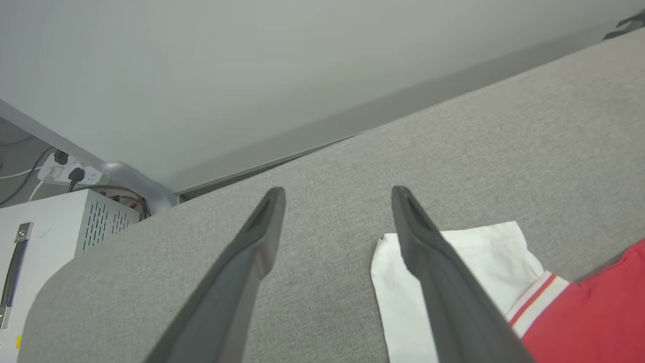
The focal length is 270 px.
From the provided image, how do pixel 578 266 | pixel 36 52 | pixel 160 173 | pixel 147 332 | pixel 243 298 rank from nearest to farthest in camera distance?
pixel 243 298
pixel 578 266
pixel 147 332
pixel 36 52
pixel 160 173

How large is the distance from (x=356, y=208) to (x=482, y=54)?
1.470ft

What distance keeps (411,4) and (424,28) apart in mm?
56

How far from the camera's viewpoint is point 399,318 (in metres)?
0.216

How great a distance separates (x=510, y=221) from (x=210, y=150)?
1.632ft

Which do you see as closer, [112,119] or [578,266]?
[578,266]

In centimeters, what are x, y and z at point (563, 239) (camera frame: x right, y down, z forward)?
(21.2, 5.1, 22.6)

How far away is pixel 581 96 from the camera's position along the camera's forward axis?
302 millimetres

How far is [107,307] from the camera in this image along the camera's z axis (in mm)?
261

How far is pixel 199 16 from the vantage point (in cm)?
31.0

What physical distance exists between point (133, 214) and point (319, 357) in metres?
0.678

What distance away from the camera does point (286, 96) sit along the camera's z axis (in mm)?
459

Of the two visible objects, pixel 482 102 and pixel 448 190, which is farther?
pixel 482 102

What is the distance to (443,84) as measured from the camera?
544 mm

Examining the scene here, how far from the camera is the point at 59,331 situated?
262 mm

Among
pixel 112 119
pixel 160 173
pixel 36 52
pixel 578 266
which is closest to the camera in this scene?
pixel 578 266

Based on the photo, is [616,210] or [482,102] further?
[482,102]

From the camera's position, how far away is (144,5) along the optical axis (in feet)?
0.929

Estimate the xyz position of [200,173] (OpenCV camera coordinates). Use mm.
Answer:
(-267, -18, 593)

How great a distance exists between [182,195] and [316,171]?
0.484 m

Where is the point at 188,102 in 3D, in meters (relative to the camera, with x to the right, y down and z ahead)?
(-0.208, -0.123, 0.415)

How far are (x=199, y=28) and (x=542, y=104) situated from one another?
0.423m

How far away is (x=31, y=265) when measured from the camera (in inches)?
20.35
